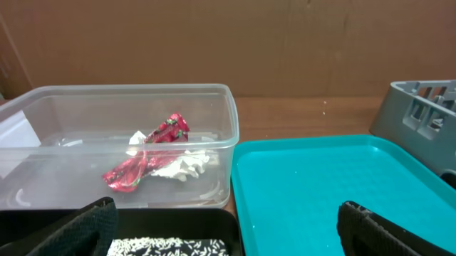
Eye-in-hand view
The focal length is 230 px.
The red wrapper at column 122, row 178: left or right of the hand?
I'm going with left.
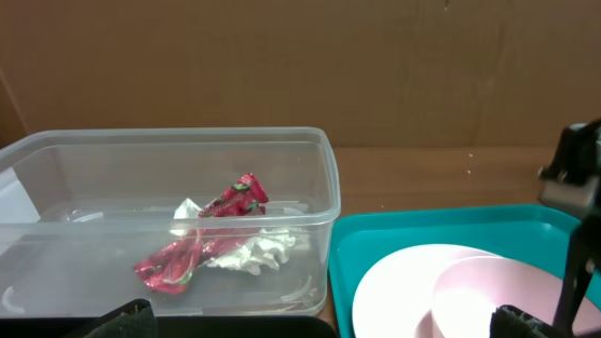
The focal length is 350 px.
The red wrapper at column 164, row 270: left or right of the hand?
I'm going with left.
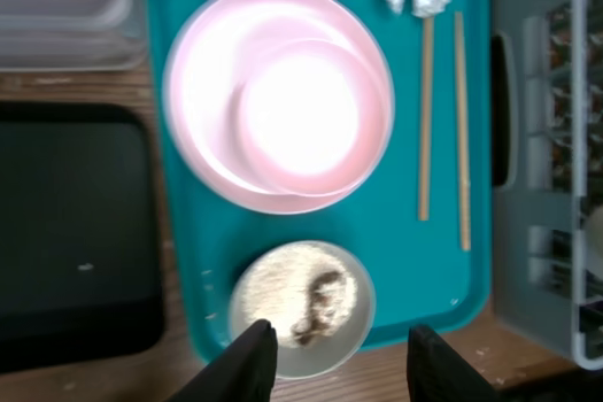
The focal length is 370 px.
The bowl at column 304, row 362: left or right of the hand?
I'm going with left.
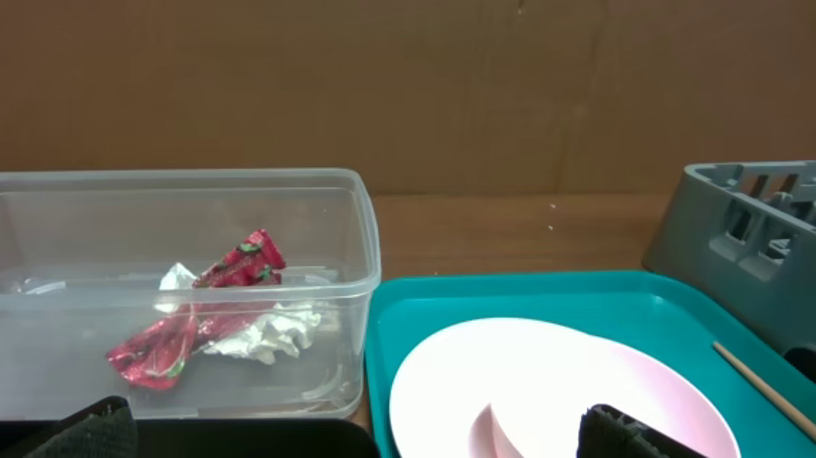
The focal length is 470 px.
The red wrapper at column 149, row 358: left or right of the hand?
I'm going with left.
